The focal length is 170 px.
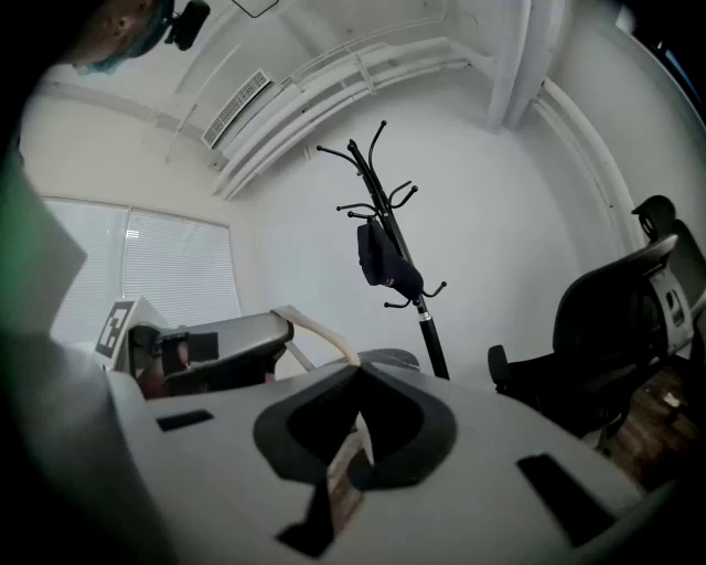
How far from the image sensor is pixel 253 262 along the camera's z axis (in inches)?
71.34

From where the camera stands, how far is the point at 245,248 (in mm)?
1777

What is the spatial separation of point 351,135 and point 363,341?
189.4cm

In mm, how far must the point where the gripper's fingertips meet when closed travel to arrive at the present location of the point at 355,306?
1219

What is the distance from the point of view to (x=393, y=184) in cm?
116.1

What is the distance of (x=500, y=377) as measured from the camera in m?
0.490

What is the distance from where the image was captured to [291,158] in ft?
5.374

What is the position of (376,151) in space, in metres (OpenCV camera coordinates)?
(0.173, -1.084, 1.207)

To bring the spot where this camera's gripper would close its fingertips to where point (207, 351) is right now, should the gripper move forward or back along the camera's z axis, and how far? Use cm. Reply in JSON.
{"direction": "back", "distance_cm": 2.5}

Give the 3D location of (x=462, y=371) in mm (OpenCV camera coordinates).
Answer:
(744, 643, 962)

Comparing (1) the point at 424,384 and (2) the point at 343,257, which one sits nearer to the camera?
(1) the point at 424,384

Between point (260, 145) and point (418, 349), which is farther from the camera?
point (260, 145)

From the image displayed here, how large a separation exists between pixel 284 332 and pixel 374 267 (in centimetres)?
40.0

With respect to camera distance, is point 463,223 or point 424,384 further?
point 463,223

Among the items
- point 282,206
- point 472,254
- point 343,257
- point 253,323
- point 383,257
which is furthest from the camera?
point 282,206

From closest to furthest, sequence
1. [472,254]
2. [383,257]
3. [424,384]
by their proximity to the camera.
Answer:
1. [424,384]
2. [383,257]
3. [472,254]

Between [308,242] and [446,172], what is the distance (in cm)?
129.4

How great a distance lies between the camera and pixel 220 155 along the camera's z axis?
4.814ft

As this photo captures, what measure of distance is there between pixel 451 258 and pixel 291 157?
2.013 metres

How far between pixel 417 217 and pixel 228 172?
1.994 meters

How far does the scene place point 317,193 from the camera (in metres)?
1.486

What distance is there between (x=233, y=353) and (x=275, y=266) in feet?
5.985

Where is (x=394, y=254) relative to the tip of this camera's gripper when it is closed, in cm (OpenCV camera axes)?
(11.5, -12.4, 35.7)

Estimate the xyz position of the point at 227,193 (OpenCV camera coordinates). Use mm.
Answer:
(-1591, -1063, 1628)

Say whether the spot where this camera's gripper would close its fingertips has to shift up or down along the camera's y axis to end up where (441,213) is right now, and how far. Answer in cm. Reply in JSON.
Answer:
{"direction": "up", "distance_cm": 50.7}

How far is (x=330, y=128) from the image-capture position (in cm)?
141.1

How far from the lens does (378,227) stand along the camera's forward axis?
497mm
